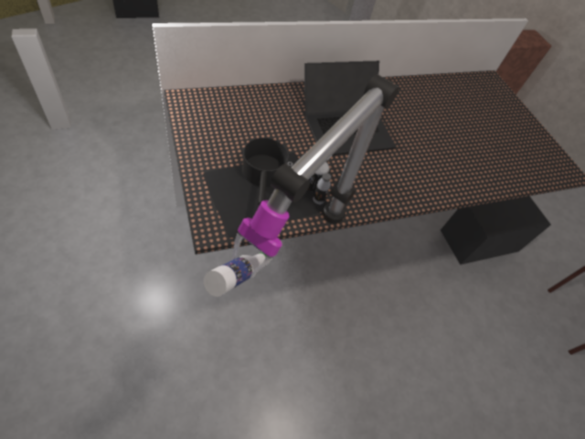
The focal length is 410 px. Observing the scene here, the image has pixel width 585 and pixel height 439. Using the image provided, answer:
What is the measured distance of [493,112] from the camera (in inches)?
80.46

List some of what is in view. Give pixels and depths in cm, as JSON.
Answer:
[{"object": "pot", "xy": [262, 159], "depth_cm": 161.1}, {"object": "laptop", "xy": [337, 97], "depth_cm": 180.5}, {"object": "bottle", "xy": [322, 188], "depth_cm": 146.0}]

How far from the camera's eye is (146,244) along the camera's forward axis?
2277mm

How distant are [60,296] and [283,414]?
124.5cm

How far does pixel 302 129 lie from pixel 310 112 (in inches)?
3.90

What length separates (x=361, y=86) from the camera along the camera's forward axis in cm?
182.1

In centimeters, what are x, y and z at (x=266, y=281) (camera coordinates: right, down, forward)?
(-14.5, 34.3, 226.4)

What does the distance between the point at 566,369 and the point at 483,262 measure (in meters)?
0.71

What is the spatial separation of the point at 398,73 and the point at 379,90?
1198 millimetres

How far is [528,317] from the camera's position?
2393mm

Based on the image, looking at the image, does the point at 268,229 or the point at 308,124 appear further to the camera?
the point at 308,124

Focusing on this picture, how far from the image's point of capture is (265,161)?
1608 millimetres

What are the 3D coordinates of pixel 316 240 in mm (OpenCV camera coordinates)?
(147, 130, 2469)

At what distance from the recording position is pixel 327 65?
68.55 inches

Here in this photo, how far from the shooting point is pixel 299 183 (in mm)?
877

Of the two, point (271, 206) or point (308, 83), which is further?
point (308, 83)

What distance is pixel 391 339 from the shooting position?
2182 mm

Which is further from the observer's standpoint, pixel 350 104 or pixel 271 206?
pixel 350 104
